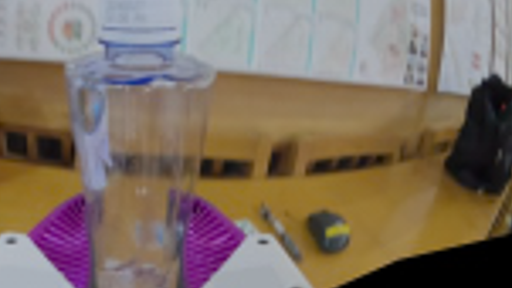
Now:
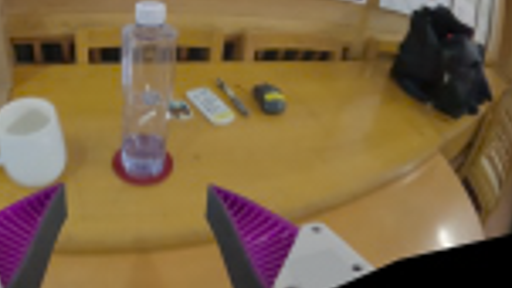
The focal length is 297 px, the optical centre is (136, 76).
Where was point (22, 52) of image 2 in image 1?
[13, 142]
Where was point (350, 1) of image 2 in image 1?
[412, 89]
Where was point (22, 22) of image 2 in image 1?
[14, 105]
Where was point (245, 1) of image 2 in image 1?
[300, 99]
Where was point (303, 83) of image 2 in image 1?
[364, 200]
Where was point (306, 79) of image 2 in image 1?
[367, 194]
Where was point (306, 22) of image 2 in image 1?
[366, 121]
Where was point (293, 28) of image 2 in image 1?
[352, 131]
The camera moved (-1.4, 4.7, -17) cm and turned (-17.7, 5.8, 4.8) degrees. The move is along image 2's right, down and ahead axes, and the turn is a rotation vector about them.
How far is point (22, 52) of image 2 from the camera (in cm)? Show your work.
Same point in image 1: (13, 142)
Lens distortion: too large to triangulate
Estimated depth ≈ 74.3 cm
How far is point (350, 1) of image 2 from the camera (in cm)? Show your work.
Same point in image 1: (412, 89)
Lens distortion: too large to triangulate
Estimated depth ≈ 71.0 cm
